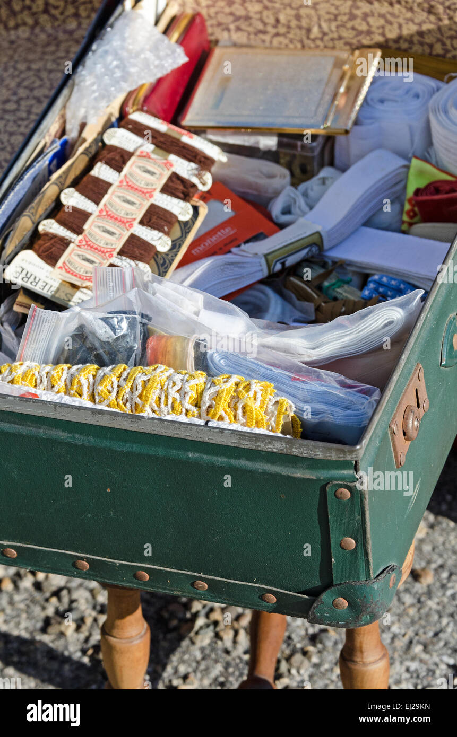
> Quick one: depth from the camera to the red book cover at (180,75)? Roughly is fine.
131 centimeters
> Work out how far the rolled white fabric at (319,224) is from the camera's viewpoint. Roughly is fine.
119 centimeters
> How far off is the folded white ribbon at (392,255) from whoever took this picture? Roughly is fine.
117 centimeters
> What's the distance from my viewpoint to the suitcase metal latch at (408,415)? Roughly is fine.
87 centimeters
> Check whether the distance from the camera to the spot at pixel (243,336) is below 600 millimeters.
no
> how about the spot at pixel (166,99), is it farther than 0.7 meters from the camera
yes
